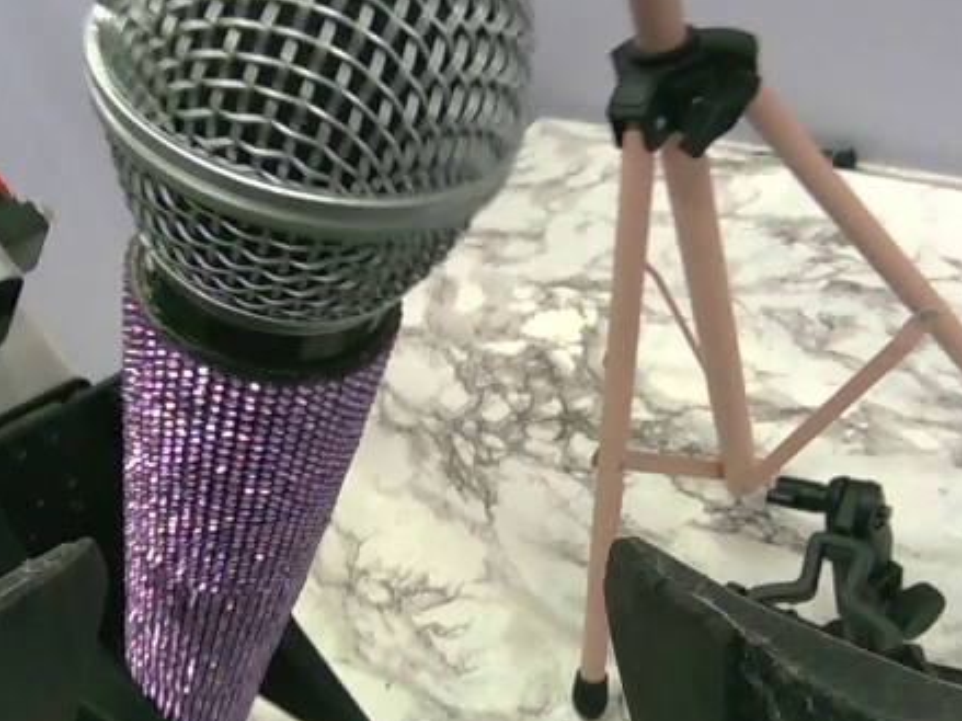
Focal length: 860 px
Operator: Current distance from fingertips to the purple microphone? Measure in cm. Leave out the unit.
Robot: 8.7
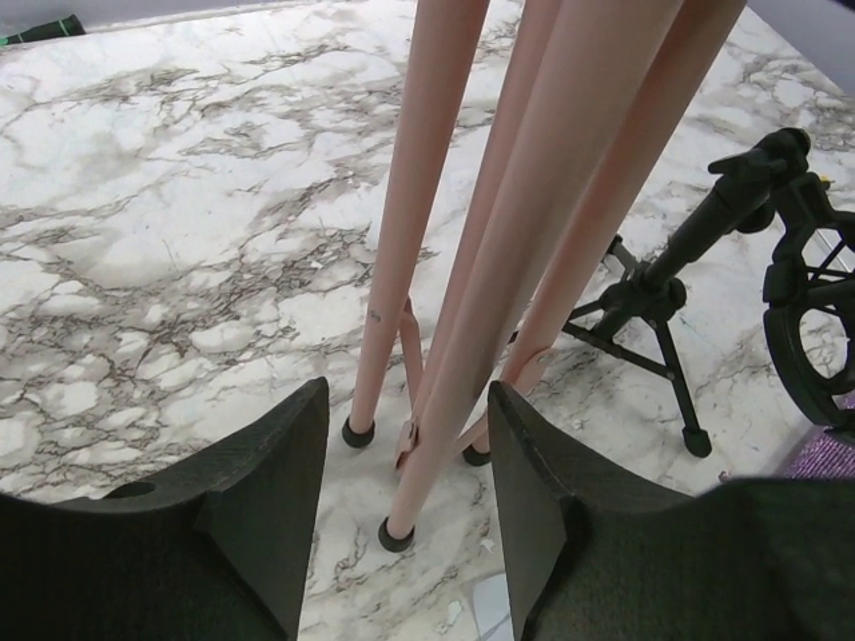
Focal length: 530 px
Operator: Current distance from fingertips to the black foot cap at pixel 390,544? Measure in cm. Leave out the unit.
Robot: 17.9
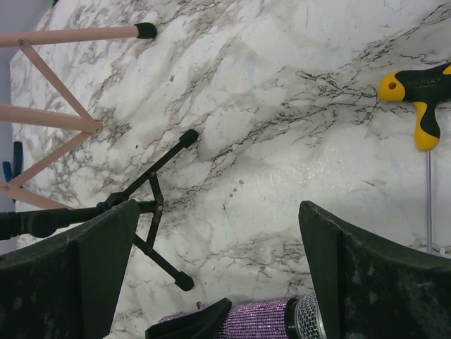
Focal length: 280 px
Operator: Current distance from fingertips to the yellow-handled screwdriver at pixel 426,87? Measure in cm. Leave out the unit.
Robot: 15.7
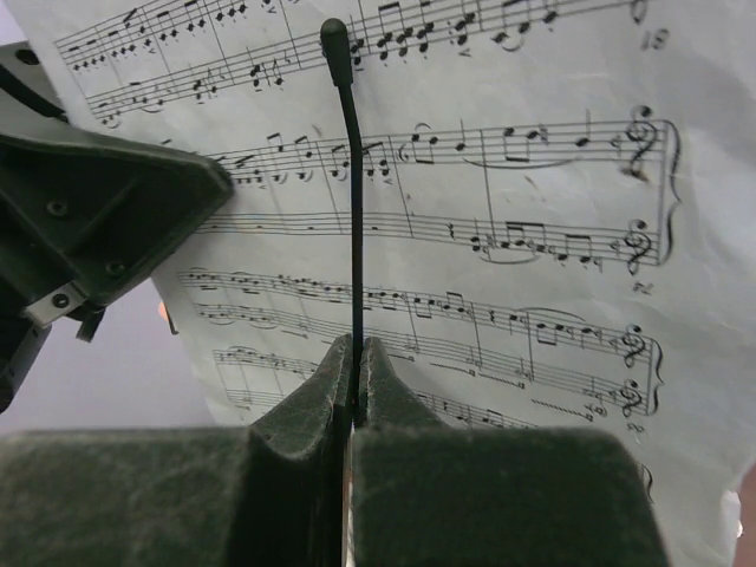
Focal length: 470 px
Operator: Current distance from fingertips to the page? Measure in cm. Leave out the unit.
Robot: 8.3
